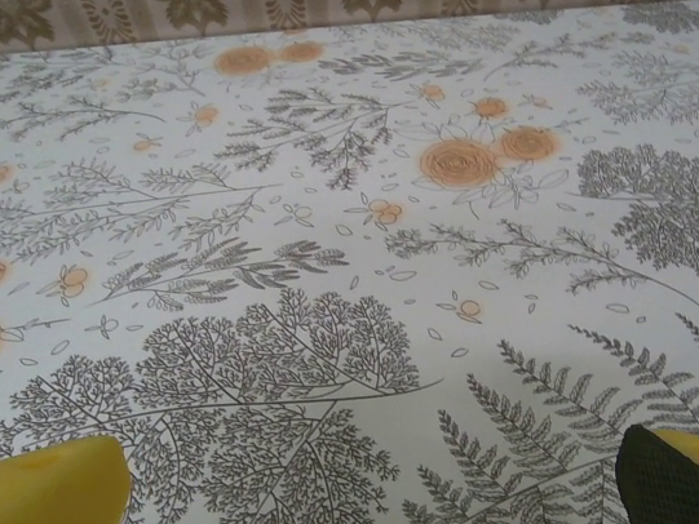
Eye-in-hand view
Query: I'm trying to figure out if point (69, 145) or point (693, 460) is closer to the camera. Which?
Result: The closer one is point (693, 460).
Query: Point (291, 124) closer than 100 millimetres to the lens? Yes or no?
Result: no
Query: Which one is closer to the lens, point (481, 14) or point (292, 195), in this image?
Result: That's point (292, 195).
Query: distance camera point (397, 133)
A rough figure will do.
Result: Approximately 283 millimetres.
Query: What's the camera depth reading for point (279, 8)? A rough figure will do.
Result: About 401 millimetres from the camera.
Query: distance from point (292, 195) to point (291, 124)? A rough figure will do.
Result: Around 62 millimetres, point to point.
